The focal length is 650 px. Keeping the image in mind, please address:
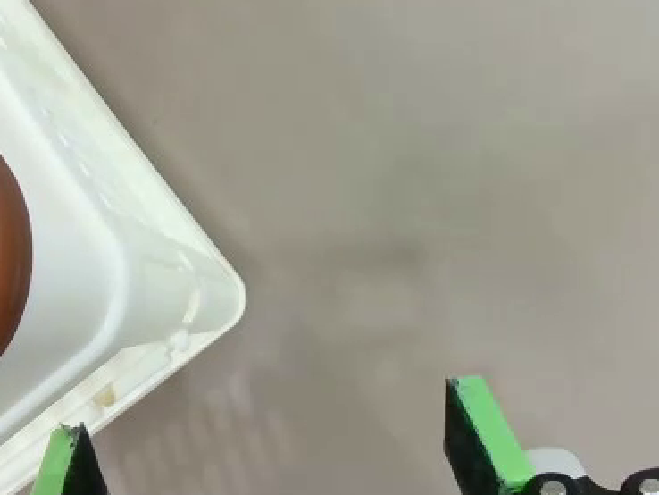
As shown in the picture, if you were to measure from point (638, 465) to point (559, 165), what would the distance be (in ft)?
0.447

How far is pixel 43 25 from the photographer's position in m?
0.256

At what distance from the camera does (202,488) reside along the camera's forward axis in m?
0.243

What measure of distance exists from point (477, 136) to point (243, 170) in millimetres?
98

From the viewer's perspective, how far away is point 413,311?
10.09 inches

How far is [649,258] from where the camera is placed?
26.5 cm

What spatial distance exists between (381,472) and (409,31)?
0.601ft

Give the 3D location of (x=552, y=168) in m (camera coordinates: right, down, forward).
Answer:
(0.096, -0.032, 0.266)

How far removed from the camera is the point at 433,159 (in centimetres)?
26.3

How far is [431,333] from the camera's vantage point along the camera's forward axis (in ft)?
0.839

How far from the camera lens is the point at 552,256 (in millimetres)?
262

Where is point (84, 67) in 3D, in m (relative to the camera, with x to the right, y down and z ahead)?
(-0.104, -0.078, 0.257)

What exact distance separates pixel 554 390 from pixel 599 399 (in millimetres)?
22

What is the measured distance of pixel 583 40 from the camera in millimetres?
273

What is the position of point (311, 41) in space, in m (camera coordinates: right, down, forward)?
(-0.006, -0.086, 0.264)

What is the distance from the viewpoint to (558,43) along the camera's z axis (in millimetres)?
272

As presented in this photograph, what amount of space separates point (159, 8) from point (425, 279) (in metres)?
0.161

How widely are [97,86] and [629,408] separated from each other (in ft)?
0.880
